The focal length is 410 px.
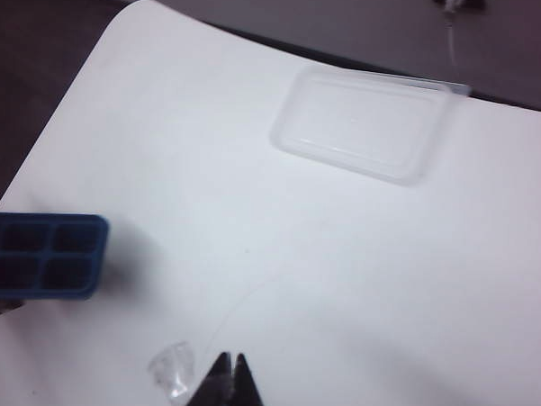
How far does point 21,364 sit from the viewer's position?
0.361 meters

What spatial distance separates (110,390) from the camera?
0.307 m

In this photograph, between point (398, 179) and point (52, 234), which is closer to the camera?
point (398, 179)

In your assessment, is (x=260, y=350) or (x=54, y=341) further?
(x=54, y=341)

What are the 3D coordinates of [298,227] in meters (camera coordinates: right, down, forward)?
(0.019, 0.017, 0.278)

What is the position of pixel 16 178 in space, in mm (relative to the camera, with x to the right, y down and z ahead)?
(-287, -28, 465)

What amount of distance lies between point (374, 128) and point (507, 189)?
0.089 metres

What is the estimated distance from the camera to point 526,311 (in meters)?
0.205

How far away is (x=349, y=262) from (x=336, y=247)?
0.013 meters

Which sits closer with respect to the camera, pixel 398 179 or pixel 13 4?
pixel 398 179

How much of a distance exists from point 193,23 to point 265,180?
204 millimetres

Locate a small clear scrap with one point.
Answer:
(174,368)

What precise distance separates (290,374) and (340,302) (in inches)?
2.08

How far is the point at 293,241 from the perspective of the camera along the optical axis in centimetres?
27.6

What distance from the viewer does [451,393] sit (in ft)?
0.682

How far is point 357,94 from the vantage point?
0.290 meters

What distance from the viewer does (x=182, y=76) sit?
38.7 cm

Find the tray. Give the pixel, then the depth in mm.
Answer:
(39, 255), 289 mm

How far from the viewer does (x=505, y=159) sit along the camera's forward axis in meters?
0.232

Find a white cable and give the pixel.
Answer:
(450, 22)
